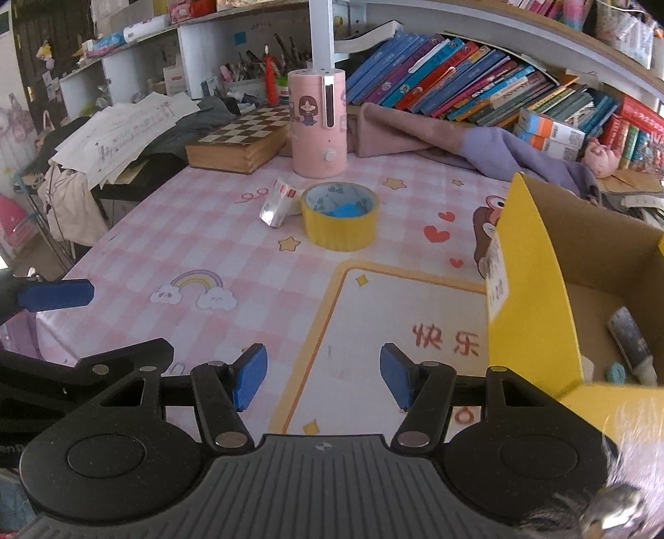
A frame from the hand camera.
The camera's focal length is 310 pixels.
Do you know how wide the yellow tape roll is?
8.1 centimetres
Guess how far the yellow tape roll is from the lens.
33.2 centimetres
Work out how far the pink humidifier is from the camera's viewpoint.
37.7 centimetres
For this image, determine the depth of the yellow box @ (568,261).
27.6 centimetres
